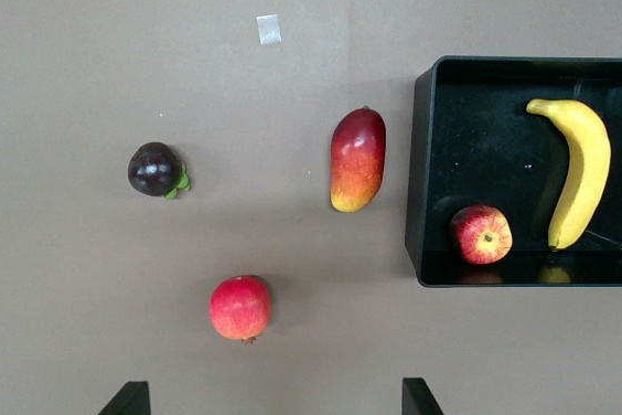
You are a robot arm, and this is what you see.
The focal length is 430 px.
1. To put the oblong red mango-like fruit @ <360, 134> where the apple @ <480, 229> is, should it go right or left in the photo?
Right.
2. If the gripper travels 15 centimeters the way it's pointing, do its fingertips pass the point level with the apple @ <480, 229>? Write 1 for yes and 0 for no.
0
3. To put the oblong red mango-like fruit @ <360, 134> at the apple @ <480, 229>, which way in the frame must it move? Answer with up or down.
Down.
